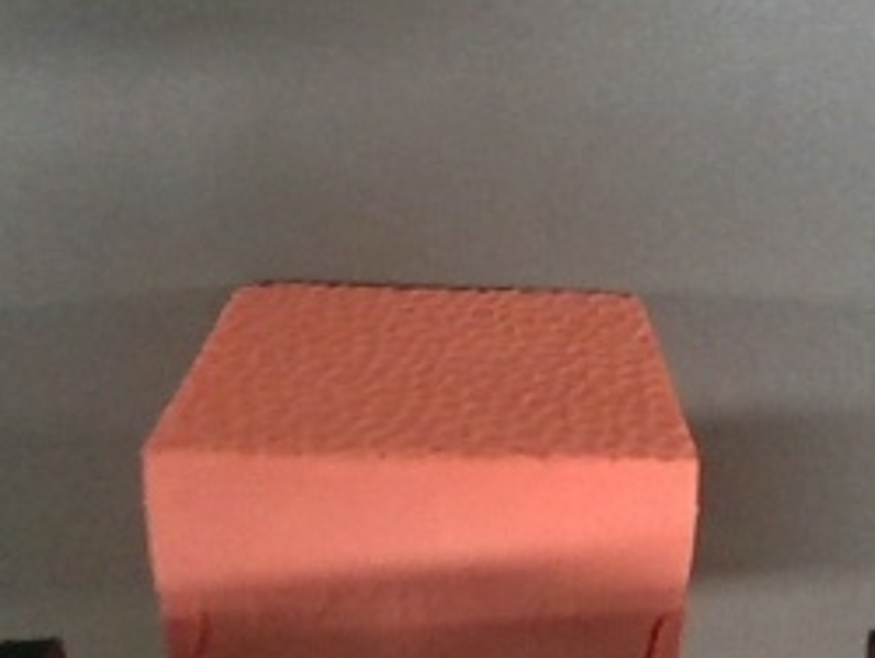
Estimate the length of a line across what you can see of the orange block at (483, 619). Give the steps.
Real size ≈ 5.6 cm
Opposite edges: (166, 619), (680, 619)
Apparent size = 680 − 166 = 514 px
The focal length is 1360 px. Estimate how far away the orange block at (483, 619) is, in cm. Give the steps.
Distance from the camera = focal length × real size / apparent size = 1360 × 5.6 / 514 = 14.8 cm
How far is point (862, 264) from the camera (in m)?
0.193
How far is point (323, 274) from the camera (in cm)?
19.2
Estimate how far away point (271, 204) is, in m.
0.189
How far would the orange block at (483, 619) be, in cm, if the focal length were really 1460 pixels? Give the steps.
Distance from the camera = focal length × real size / apparent size = 1460 × 5.6 / 514 = 15.9 cm
